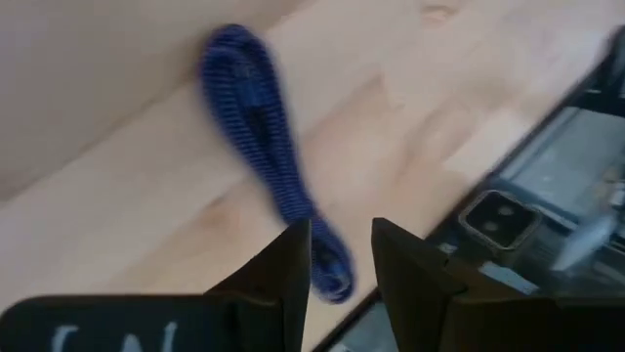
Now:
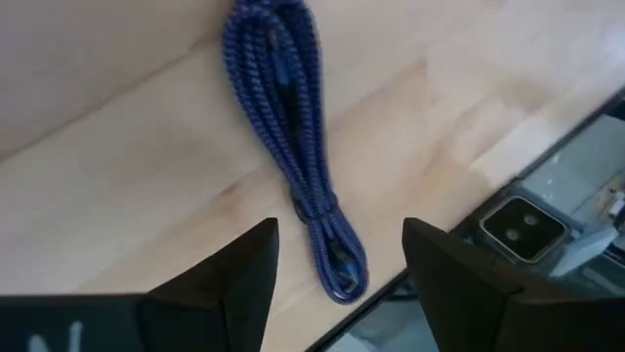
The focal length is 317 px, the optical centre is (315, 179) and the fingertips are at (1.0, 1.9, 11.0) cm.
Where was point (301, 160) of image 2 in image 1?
[277, 171]
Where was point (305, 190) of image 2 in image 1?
[283, 197]
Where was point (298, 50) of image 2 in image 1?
[264, 78]
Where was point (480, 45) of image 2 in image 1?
[431, 56]
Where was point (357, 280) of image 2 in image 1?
[347, 281]
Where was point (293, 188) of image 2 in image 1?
[275, 196]
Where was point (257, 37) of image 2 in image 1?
[227, 71]
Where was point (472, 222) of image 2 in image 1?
[453, 217]
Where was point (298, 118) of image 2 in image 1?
[272, 135]
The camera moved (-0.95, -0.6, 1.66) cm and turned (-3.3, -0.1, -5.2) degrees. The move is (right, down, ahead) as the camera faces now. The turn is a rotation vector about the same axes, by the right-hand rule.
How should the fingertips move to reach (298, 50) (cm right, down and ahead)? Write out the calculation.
Same point in image 1: (264, 78)
Lens distortion: small
Corrected for the turn = (264, 78) rotated by (3.3, 0.1, 5.2) degrees = (274, 53)
Parallax in x = 274 - 298 = -24 px
Pixels from centre = 274 - 315 = -41 px
Depth = (focal length * move right - pixels from centre * move ahead) / parallax = (317 * (-0.95) - (-41) * 1.66) / (-24) = (-301.15 - (-68.06)) / (-24) = -233.09 / (-24) = 9.7 cm
Right of the camera = (x - centre x) * depth / focal length = (298 - 315) * 9.7 / 317 = -0.5 cm
Down from the camera = (y - centre y) * depth / focal length = (50 - 179) * 9.7 / 317 = -3.9 cm
Offset = (right, down, depth) - fingertips = (-0.5, -3.9, 9.7) - (1.0, 1.9, 11.0) = (-1.5, -5.8, -1.3) cm
Between the fingers? no
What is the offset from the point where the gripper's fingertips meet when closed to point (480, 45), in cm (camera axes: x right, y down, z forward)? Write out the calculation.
Same point in image 1: (431, 56)
Lens distortion: small
Corrected for the turn = (431, 56) rotated by (3.3, 0.1, 5.2) degrees = (446, 46)
Parallax in x = 446 - 480 = -34 px
Pixels from centre = 446 - 315 = 131 px
Depth = (focal length * move right - pixels from centre * move ahead) / parallax = (317 * (-0.95) - 131 * 1.66) / (-34) = (-301.15 - 217.46) / (-34) = -518.61 / (-34) = 15.3 cm
Right of the camera = (x - centre x) * depth / focal length = (480 - 315) * 15.3 / 317 = 8.0 cm
Down from the camera = (y - centre y) * depth / focal length = (45 - 179) * 15.3 / 317 = -6.5 cm
Offset = (right, down, depth) - fingertips = (8.0, -6.5, 15.3) - (1.0, 1.9, 11.0) = (7.0, -8.4, 4.3) cm
Between the fingers? no
